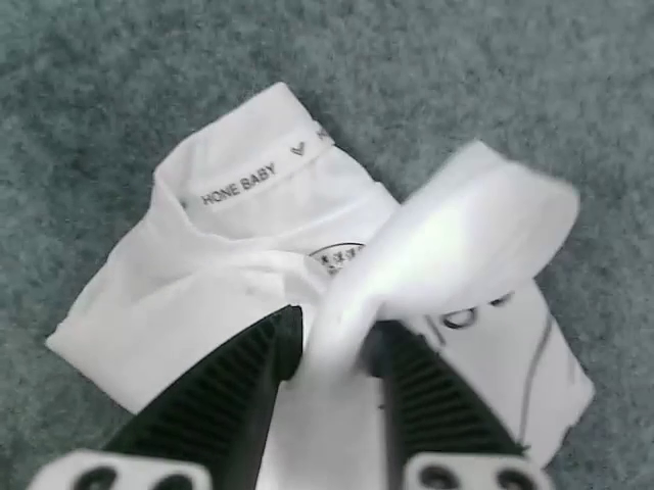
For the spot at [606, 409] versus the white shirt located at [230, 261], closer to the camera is the white shirt located at [230, 261].
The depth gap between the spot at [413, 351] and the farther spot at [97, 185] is 6.1 cm.
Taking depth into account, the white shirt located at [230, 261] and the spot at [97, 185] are 6.6 cm apart.
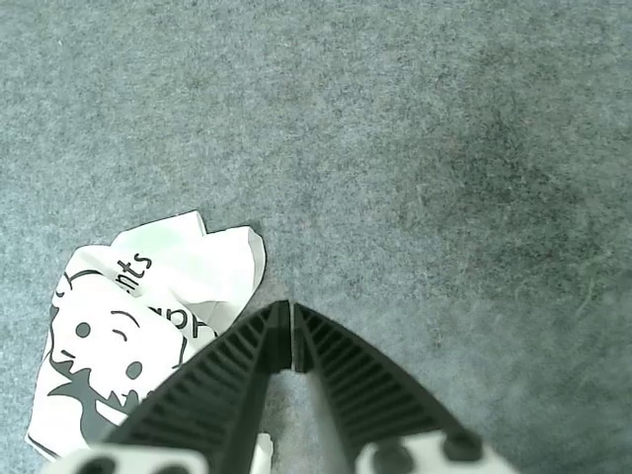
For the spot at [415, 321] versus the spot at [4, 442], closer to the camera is the spot at [415, 321].
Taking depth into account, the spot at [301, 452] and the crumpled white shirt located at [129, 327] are 13.6 cm apart.
